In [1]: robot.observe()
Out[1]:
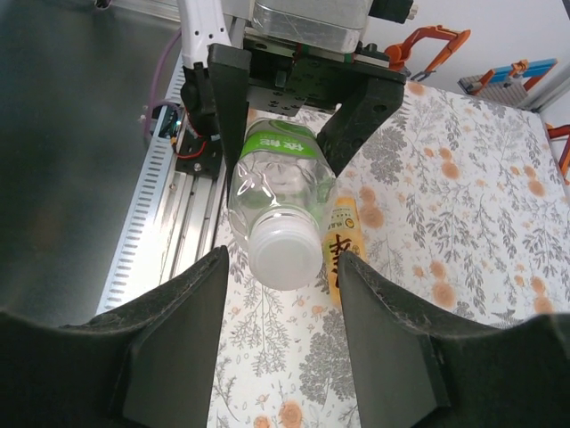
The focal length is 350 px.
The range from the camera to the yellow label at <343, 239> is twenty inches.
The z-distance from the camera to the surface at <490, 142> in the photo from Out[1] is thirty inches.
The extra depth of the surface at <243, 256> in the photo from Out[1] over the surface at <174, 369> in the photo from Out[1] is eighteen inches.
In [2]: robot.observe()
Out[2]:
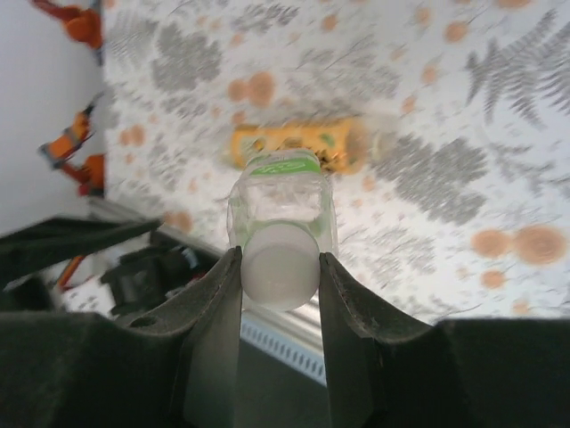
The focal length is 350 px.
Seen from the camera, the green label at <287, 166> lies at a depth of seven inches.
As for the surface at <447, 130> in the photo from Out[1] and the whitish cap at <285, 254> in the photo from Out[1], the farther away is the surface at <447, 130> in the photo from Out[1].
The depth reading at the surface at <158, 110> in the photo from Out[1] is twenty-four inches.
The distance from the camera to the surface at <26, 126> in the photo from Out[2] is twenty-five inches.
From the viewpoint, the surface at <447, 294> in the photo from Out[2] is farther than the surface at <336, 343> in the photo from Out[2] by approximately eleven inches.
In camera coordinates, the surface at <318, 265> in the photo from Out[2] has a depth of five inches.
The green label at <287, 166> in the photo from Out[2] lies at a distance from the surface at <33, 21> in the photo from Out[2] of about twenty-six inches.
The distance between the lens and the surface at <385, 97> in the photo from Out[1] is seven inches.
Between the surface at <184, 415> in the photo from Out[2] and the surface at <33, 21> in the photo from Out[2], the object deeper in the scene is the surface at <33, 21> in the photo from Out[2].
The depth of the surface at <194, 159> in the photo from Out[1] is twenty-three inches.
